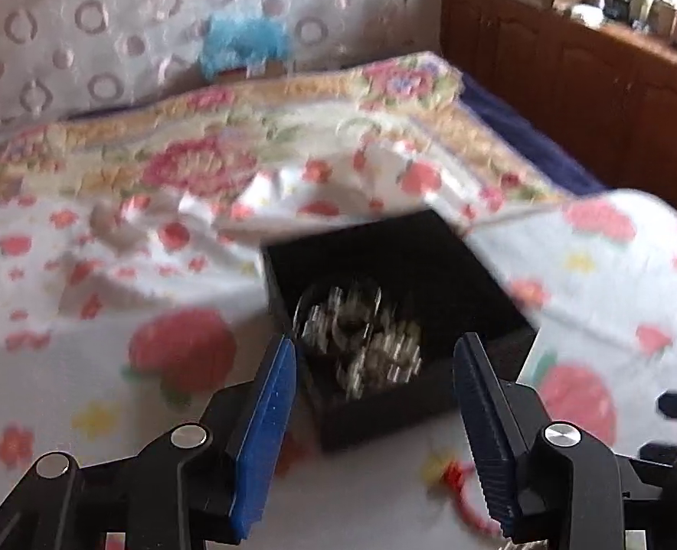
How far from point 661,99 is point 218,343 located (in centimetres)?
142.7

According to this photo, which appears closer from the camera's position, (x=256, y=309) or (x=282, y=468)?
(x=282, y=468)

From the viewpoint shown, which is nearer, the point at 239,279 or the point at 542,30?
the point at 239,279

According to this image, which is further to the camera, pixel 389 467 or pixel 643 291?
pixel 643 291

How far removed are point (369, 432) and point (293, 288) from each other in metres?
0.12

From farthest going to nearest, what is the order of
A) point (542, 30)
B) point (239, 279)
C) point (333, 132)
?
point (542, 30) > point (333, 132) > point (239, 279)

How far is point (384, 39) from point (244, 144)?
127.2cm

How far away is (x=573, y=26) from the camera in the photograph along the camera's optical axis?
1.32 meters

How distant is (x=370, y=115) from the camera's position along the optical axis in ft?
3.91

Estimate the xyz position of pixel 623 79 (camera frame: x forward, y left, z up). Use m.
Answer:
(1.212, -0.909, 0.615)

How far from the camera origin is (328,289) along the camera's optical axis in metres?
0.32

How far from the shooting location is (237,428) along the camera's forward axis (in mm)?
82

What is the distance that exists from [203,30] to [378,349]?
1928 mm

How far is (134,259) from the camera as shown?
68.2 cm

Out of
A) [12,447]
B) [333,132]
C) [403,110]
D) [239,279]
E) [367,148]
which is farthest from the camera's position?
[403,110]

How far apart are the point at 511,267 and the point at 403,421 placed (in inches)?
6.81

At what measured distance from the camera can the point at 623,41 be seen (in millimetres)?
1152

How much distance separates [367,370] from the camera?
10.66 inches

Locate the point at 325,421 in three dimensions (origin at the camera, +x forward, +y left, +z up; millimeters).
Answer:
(223, 7, -72)

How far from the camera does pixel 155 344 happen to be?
1.012 ft

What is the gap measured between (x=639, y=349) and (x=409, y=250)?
0.19 m

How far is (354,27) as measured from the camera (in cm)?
190.9

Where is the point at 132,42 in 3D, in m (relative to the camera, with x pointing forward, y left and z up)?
(1.652, 0.878, 0.937)
